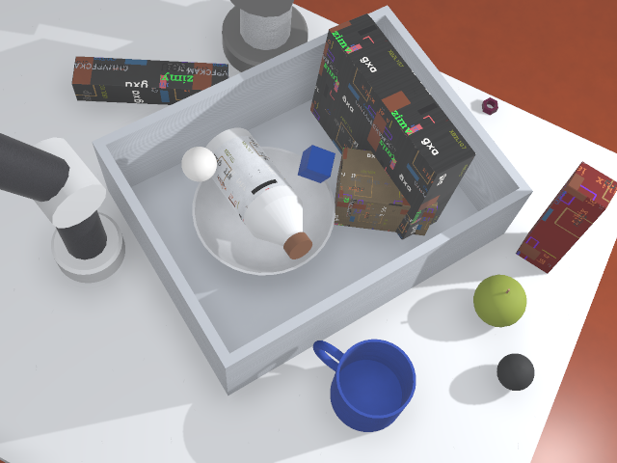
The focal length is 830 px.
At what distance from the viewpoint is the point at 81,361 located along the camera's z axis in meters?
0.95

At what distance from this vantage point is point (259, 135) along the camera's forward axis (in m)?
1.08

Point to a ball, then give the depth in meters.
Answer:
(515,371), 0.936 meters

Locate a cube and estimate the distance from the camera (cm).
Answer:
(316,164), 98.4 cm

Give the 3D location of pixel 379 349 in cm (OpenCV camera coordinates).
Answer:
(7.9, 13.2, 92.7)

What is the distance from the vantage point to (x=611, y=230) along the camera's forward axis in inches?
41.92

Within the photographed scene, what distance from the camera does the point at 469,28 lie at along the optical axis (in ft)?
7.31

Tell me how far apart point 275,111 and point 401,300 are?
296 millimetres

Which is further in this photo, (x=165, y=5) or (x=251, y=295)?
(x=165, y=5)

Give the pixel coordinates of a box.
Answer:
(568, 217)

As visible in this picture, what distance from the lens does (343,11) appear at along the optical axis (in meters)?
2.22

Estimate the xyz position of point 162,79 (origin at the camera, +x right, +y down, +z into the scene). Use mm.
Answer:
(-186, -193, 1064)

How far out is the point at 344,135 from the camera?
104.2 cm

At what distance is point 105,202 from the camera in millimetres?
1034

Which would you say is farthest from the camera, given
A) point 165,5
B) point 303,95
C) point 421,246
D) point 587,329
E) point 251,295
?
point 587,329

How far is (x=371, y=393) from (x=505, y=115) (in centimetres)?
43.1

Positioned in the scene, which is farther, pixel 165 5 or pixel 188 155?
pixel 165 5

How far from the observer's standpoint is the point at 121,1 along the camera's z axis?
1160mm

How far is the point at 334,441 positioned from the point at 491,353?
216mm

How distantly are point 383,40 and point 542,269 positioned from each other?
1.135 feet
